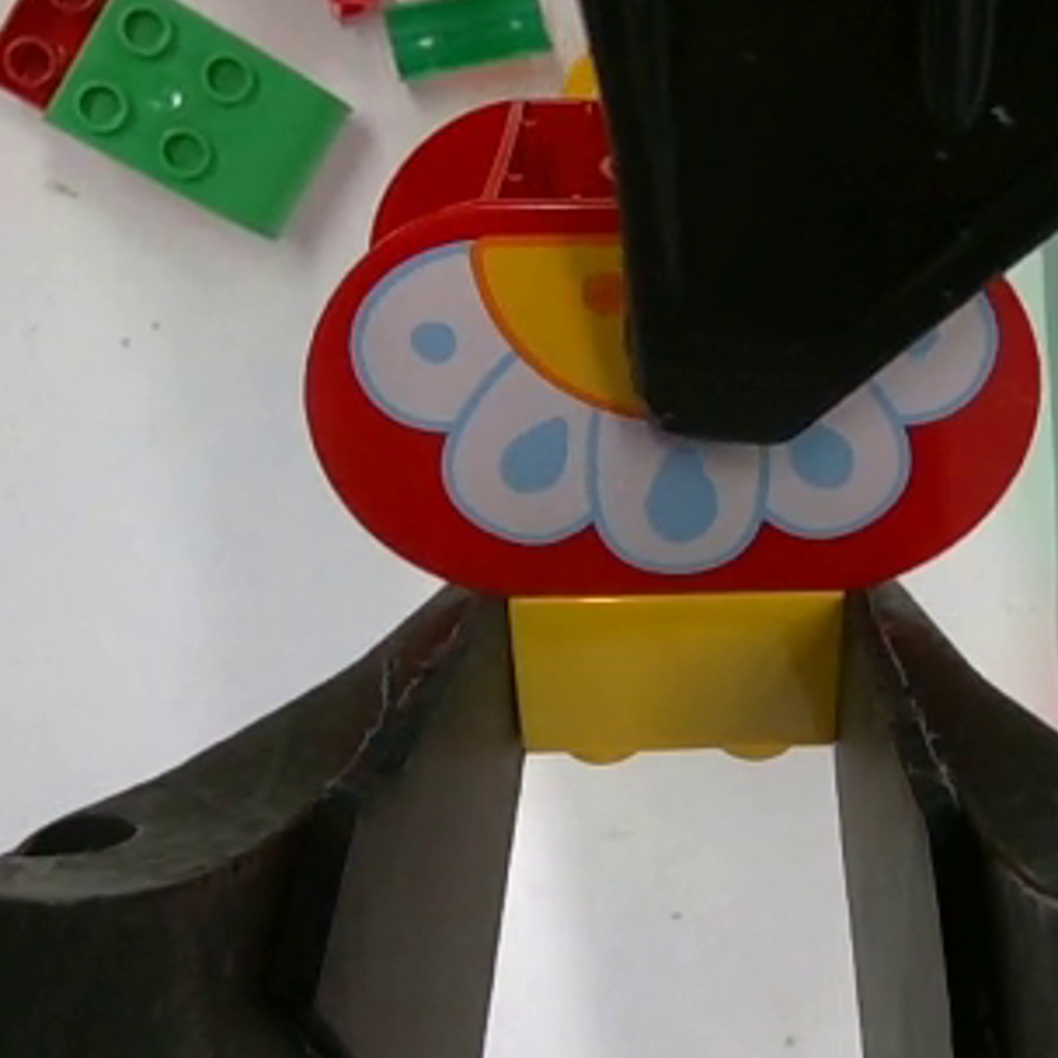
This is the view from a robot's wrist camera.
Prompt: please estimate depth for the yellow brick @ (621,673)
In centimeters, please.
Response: Close to 13.5 cm.

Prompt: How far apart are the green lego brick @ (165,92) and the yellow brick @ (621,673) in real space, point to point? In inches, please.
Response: Close to 6.9 in.

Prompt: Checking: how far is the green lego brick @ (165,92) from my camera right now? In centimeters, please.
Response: 25.4 cm or so.

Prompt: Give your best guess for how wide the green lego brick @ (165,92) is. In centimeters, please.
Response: Just about 3.1 cm.

